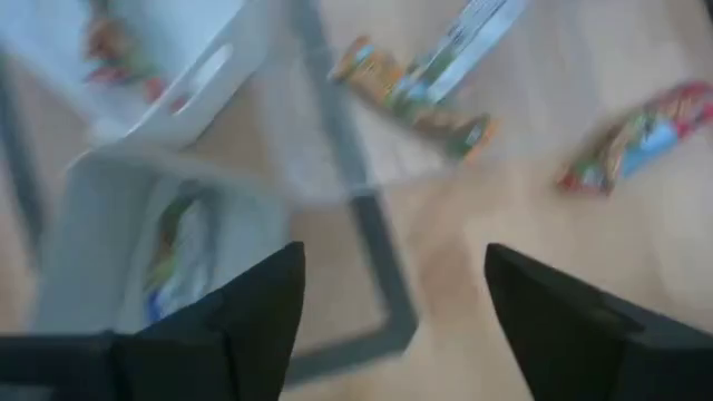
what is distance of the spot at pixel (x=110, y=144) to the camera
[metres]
0.221 m.
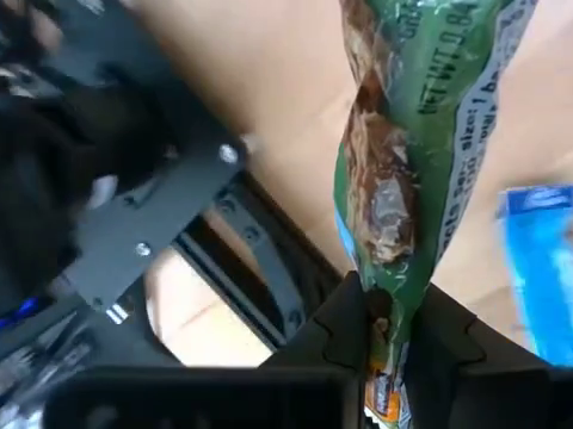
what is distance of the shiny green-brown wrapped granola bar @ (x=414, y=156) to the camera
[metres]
0.064 m.
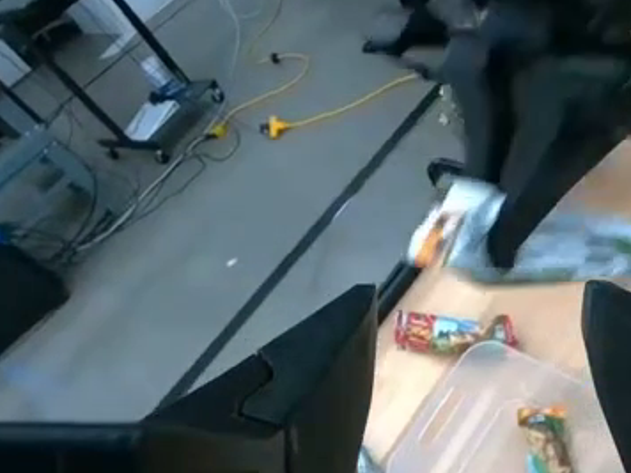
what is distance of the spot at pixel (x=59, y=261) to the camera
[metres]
3.130 m.
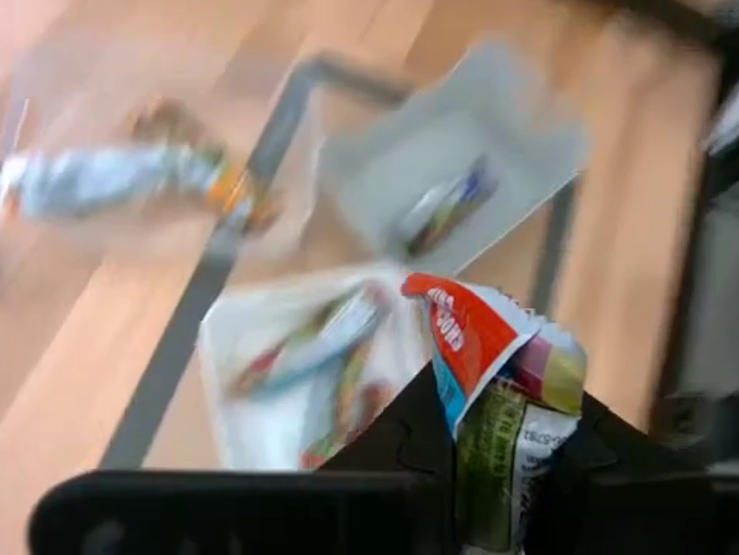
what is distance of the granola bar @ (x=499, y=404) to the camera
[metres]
0.069 m.
